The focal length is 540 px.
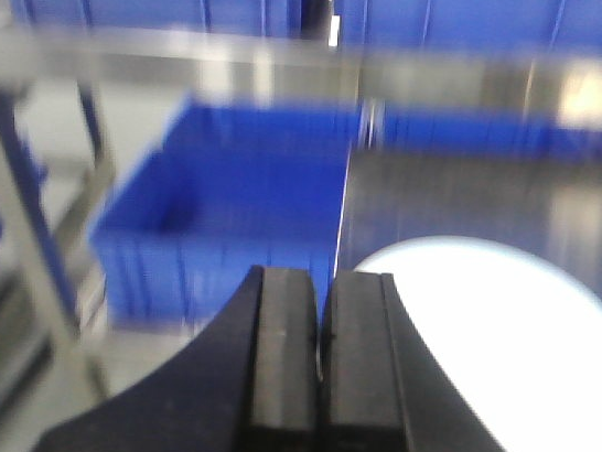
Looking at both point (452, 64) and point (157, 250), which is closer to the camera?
point (452, 64)

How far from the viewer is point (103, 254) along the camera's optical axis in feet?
2.834

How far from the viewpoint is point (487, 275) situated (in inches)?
17.05

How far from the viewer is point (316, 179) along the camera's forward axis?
112.9 centimetres

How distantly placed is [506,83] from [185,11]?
13.60 inches

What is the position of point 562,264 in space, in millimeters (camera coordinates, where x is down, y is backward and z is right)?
(30, -446, 212)

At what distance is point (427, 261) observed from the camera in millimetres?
442

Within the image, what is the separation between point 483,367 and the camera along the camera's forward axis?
14.43 inches

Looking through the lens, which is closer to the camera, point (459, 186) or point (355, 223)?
point (355, 223)

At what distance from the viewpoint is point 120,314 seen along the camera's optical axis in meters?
0.942

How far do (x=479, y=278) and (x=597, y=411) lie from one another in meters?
0.123

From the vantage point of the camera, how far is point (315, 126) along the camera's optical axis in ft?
4.213

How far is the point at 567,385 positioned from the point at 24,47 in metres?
0.587

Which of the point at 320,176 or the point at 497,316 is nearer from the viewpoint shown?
the point at 497,316

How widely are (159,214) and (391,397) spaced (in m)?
1.086

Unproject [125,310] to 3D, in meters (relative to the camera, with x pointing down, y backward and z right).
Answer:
(0.141, -0.937, -0.296)

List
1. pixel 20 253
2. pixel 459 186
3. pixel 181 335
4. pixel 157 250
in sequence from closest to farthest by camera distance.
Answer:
pixel 459 186
pixel 20 253
pixel 157 250
pixel 181 335

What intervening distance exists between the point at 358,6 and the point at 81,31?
304 millimetres

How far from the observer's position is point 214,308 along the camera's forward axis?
912 mm

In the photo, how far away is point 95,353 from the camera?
2.949 feet

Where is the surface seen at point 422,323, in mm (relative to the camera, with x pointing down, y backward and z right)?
(69, -394, 87)

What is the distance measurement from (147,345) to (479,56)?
678 mm

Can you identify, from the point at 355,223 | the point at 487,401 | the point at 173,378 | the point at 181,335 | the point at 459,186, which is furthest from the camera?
the point at 181,335
